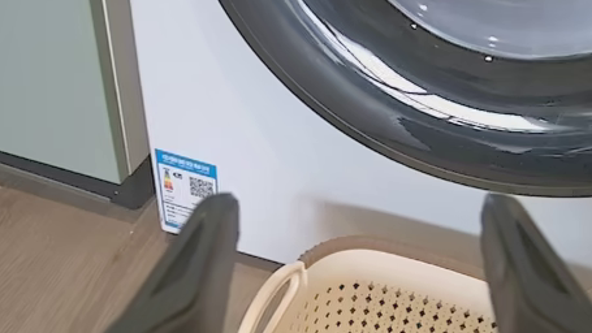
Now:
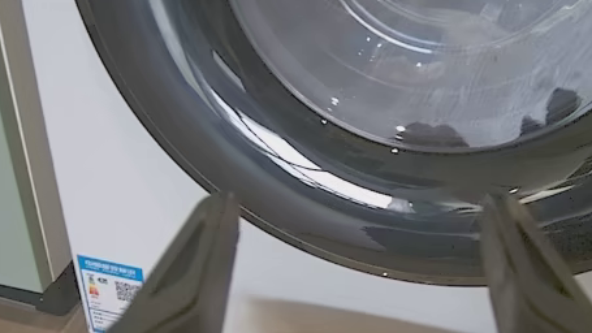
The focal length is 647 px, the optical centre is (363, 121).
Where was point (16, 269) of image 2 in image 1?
[95, 160]
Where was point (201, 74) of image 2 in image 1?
out of view
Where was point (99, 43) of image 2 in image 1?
out of view
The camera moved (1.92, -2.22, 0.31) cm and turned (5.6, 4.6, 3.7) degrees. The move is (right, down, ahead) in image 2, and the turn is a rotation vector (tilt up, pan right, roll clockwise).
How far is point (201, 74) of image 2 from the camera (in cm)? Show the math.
Match in image 1: out of view, so can't triangulate
Estimated depth ~ 44.6 cm
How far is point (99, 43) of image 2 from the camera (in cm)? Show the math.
Match in image 1: out of view, so can't triangulate
Estimated depth ~ 42.3 cm
